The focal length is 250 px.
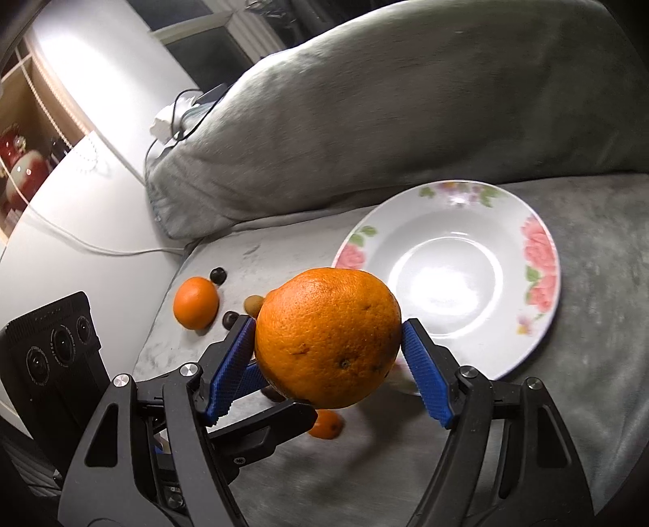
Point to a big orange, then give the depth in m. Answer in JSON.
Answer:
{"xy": [329, 337], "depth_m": 0.092}

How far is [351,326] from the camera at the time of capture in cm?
9.4

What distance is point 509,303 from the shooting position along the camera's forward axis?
133mm

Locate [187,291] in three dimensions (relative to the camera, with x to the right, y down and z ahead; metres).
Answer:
(-0.187, 0.048, 0.298)

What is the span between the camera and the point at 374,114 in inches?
7.51

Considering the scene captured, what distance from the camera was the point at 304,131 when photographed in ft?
0.729

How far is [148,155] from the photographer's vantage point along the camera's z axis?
41.7 centimetres

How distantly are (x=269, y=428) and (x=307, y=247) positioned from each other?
0.235 m

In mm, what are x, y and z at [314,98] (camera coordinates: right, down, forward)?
(-10, -141, 192)

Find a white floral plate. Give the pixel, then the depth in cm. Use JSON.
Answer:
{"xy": [446, 280], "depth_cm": 18.0}

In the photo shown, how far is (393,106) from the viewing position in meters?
0.180

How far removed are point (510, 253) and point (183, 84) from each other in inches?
30.47

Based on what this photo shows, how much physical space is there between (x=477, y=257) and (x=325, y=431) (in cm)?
17.3

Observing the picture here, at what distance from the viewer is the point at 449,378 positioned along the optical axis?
2.71 inches

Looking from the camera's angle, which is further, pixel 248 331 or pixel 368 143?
pixel 368 143

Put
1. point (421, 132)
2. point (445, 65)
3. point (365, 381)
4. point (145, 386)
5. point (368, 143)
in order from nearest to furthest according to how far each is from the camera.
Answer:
point (145, 386)
point (365, 381)
point (445, 65)
point (421, 132)
point (368, 143)

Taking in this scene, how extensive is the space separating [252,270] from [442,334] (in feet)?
0.847

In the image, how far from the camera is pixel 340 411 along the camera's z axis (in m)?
0.160

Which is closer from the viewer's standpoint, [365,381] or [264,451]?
[264,451]
